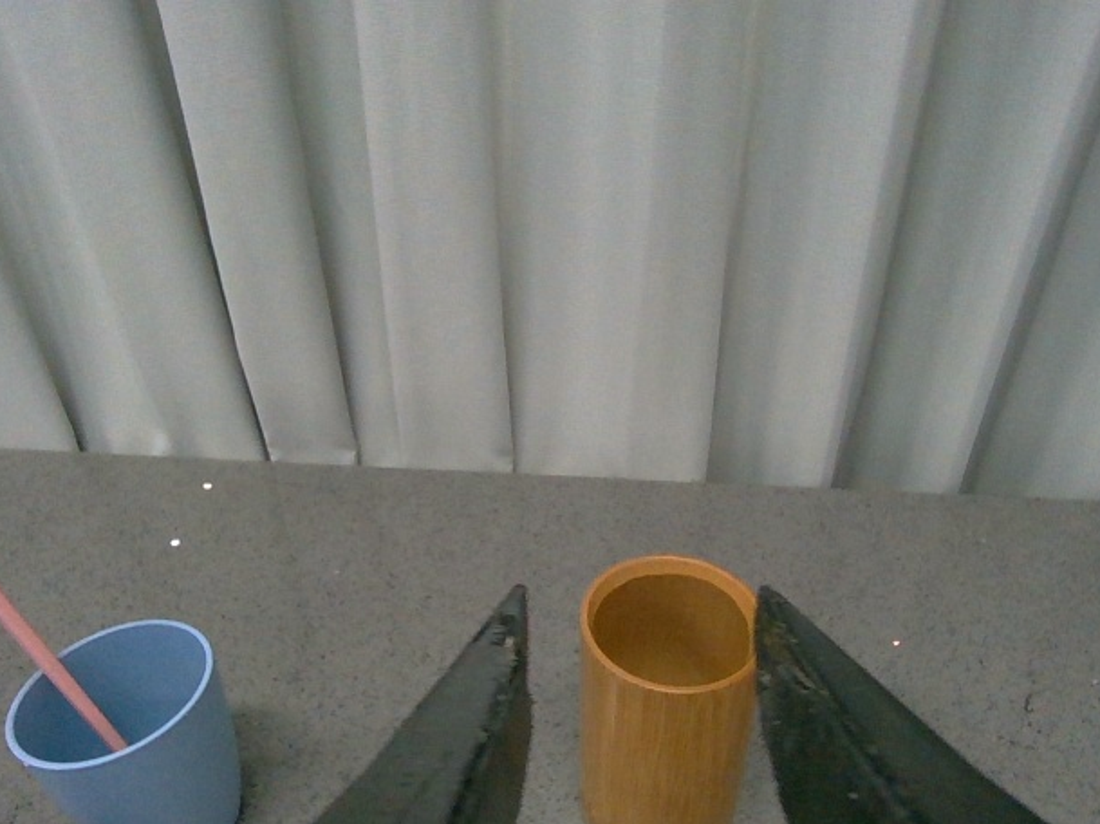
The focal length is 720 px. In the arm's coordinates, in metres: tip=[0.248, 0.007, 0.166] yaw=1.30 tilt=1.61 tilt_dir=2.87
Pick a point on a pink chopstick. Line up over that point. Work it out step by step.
Pink chopstick: pixel (80, 696)
Going straight down, the gripper lands: below the image
Offset right in the image ≈ -0.214 m
Offset up in the image ≈ 0.132 m
Image right, in the arm's axes = (cos(yaw), sin(yaw)) = (cos(1.30), sin(1.30)) = (0.267, 0.964)
Image up, in the arm's axes = (-sin(yaw), cos(yaw)) = (-0.964, 0.267)
Move = offset right × image right + offset up × image up = -0.214 × (0.267, 0.964) + 0.132 × (-0.964, 0.267) = (-0.184, -0.171) m
Goal = tip + move = (0.248, 0.007) + (-0.184, -0.171) = (0.064, -0.164) m
Length of the move = √((-0.184)² + (-0.171)²) = 0.251 m
Lined up to begin with (within 0.02 m)? 0.251 ≥ 0.02, so no
